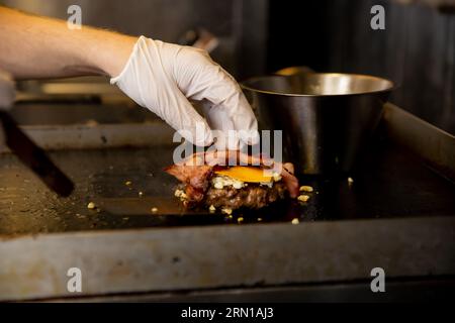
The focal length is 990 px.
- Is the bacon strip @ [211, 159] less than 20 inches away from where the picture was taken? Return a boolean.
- false
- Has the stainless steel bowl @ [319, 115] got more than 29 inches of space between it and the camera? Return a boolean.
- true
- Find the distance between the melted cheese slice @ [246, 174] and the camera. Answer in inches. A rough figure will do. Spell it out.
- forty inches
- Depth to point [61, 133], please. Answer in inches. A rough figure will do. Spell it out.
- forty-nine inches
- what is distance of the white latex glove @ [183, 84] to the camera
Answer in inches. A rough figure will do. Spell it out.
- forty-one inches
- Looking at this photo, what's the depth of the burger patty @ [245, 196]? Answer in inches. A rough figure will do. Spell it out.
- thirty-nine inches
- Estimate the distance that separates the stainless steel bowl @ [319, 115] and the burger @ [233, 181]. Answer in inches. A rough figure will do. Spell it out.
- six inches
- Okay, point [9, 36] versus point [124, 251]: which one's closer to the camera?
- point [124, 251]
